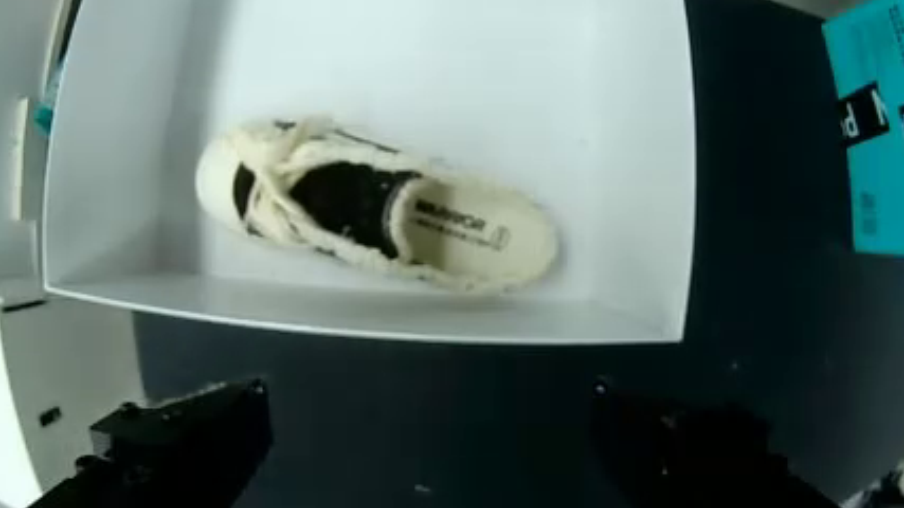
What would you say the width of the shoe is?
0.078m

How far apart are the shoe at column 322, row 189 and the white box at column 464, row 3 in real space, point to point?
0.200m

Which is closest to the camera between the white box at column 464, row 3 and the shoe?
the shoe

